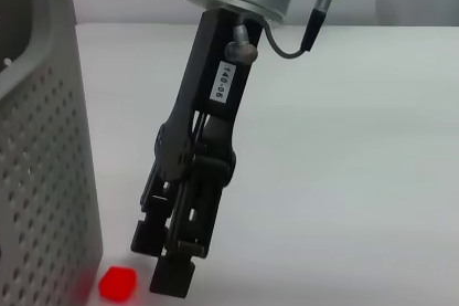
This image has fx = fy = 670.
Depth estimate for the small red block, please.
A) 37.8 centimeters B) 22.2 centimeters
A

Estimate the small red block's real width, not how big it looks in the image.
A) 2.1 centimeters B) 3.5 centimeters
A

